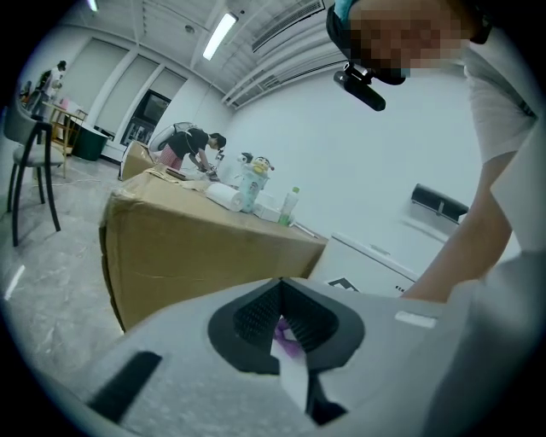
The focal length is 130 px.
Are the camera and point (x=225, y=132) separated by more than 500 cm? No
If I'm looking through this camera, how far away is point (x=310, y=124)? 105 cm
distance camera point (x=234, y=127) 252 cm
